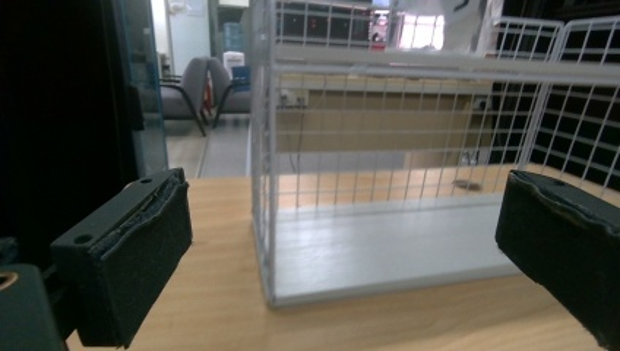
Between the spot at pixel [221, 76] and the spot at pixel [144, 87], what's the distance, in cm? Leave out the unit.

218.6

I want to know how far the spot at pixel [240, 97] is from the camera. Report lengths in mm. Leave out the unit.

3608

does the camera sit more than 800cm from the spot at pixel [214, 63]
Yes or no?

No.

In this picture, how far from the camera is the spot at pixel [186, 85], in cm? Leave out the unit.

329.8

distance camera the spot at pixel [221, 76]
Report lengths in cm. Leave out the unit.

357.9

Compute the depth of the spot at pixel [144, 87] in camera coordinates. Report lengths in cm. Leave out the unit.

151.5

